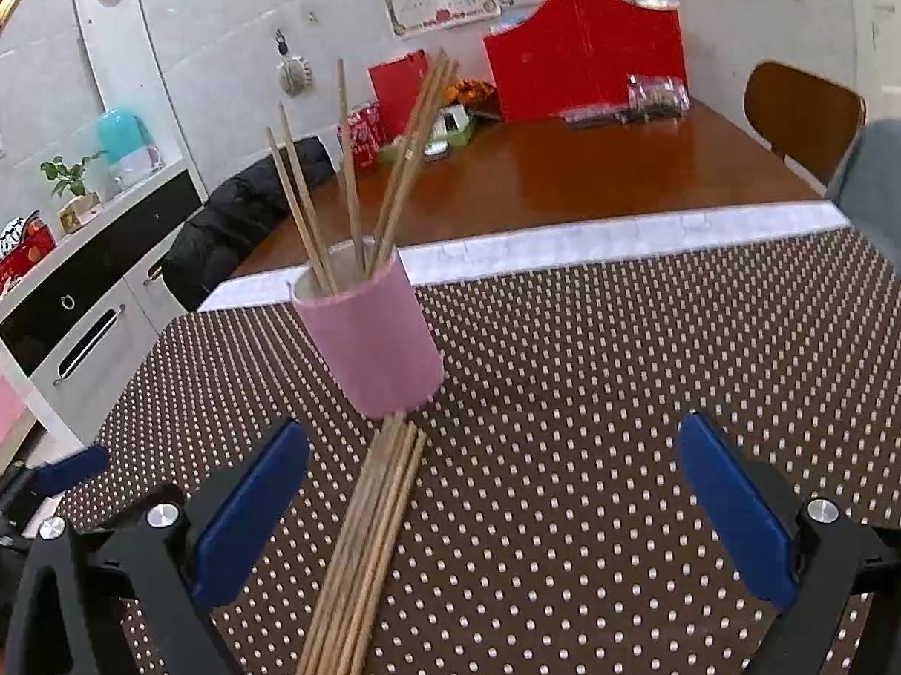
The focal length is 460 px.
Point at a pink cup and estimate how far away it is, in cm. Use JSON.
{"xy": [373, 340], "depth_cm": 29.0}
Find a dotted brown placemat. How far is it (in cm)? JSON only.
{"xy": [567, 608], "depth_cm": 18.4}
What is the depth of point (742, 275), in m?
0.357
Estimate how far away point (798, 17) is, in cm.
84.6
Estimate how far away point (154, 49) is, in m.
1.055
